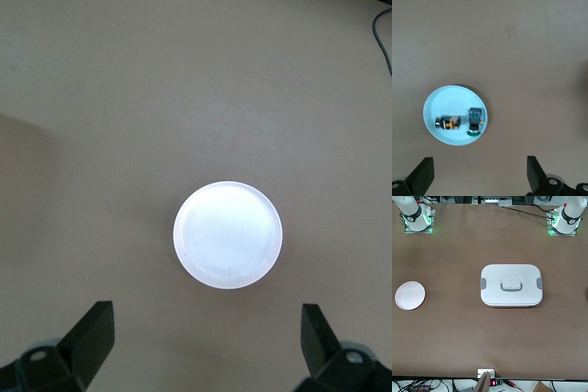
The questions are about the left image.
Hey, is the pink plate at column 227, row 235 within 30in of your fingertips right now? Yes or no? yes
